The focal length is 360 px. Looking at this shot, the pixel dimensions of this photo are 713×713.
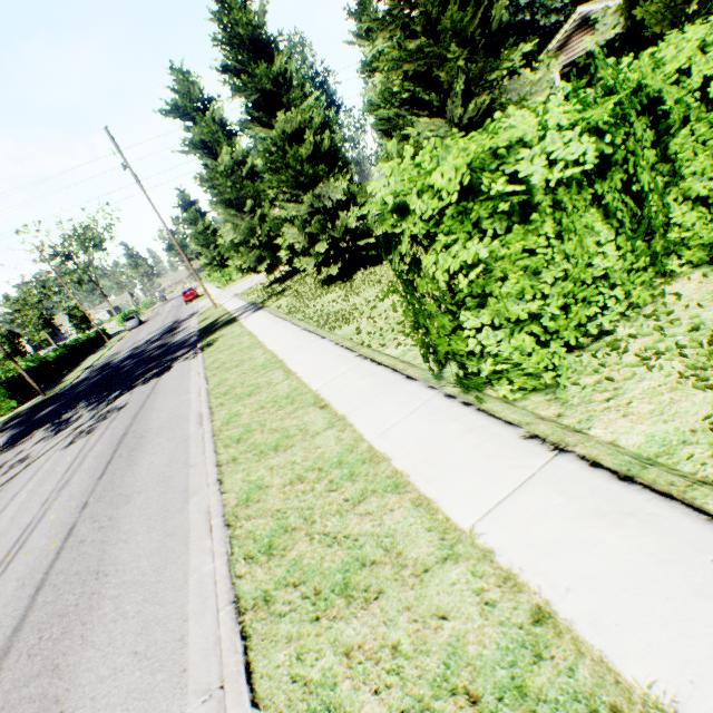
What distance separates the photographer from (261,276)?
1361 inches

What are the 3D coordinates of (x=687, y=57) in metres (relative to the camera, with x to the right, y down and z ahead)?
(3.55, -3.20, 3.82)

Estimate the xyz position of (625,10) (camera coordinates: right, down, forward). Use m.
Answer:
(6.94, -8.92, 9.20)

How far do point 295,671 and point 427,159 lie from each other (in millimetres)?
4019

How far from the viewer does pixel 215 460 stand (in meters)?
5.70

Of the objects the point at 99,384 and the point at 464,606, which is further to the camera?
the point at 99,384

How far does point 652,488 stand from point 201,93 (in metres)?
24.5

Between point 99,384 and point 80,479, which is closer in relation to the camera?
point 80,479

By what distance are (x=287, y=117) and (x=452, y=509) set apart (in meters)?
13.3

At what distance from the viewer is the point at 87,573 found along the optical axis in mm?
4707

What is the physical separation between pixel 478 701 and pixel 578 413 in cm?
260

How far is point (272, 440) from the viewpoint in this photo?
5.49 m

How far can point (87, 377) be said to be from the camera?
23.1 metres

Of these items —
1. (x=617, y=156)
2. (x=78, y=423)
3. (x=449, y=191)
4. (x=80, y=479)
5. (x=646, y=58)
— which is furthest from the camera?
(x=78, y=423)

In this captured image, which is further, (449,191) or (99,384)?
(99,384)

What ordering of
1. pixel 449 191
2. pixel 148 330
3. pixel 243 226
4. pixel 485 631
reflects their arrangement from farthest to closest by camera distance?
1. pixel 148 330
2. pixel 243 226
3. pixel 449 191
4. pixel 485 631

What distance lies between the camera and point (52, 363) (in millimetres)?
30688

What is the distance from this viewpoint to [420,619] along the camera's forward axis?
8.05 feet

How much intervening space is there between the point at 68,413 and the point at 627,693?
61.1 feet

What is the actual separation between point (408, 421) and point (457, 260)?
214 cm

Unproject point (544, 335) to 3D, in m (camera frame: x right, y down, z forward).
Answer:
(1.98, -0.22, 3.77)

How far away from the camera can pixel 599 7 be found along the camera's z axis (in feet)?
65.9

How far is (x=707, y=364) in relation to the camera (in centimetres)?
339
